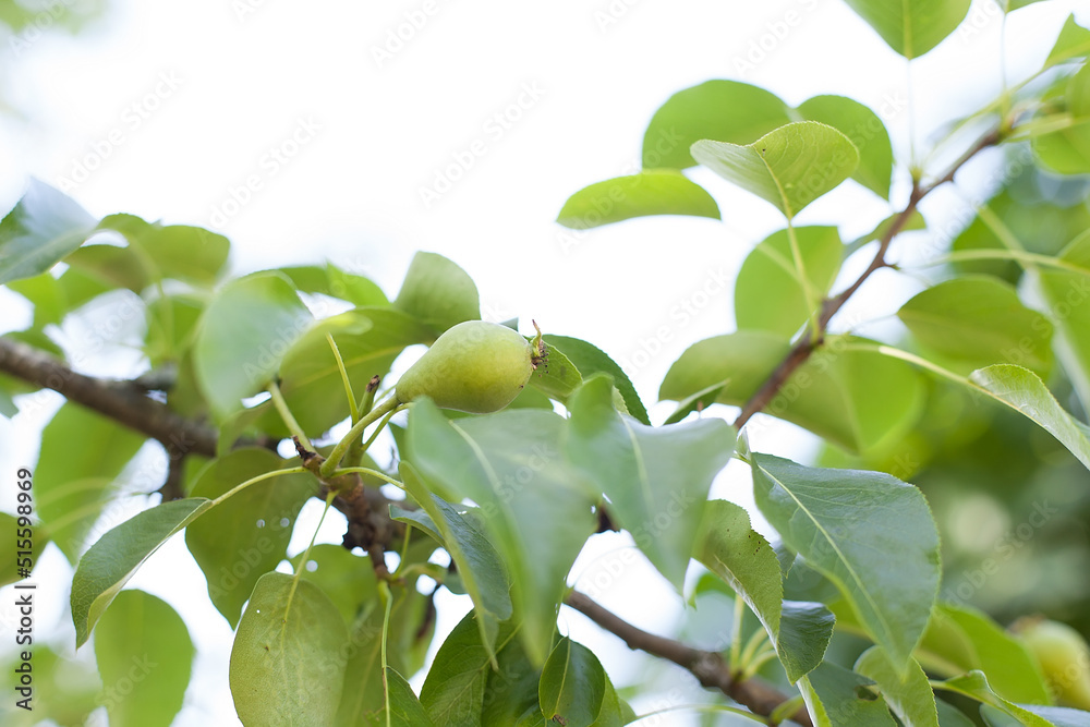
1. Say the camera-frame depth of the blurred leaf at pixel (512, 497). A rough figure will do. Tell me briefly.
23 cm, roughly.
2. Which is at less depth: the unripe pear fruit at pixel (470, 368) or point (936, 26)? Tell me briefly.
The unripe pear fruit at pixel (470, 368) is in front.
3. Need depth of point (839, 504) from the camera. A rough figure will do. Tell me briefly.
It's 28 cm away.
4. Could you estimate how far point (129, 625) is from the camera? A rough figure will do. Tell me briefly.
Estimated at 42 cm.
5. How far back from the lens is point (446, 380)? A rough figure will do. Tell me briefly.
29 cm, roughly.
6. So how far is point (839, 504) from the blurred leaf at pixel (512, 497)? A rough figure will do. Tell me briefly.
About 10 cm, straight-line.
